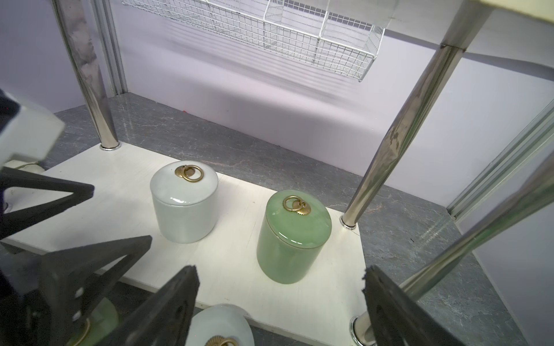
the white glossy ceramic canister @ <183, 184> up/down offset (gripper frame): 27 mm down
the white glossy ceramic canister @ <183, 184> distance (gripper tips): 172 mm
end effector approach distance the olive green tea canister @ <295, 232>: 94 mm
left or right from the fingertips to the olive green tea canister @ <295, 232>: right
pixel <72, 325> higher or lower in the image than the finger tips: lower
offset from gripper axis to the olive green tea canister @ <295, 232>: 17 mm right; 61 mm down
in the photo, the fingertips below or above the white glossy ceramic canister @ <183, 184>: below
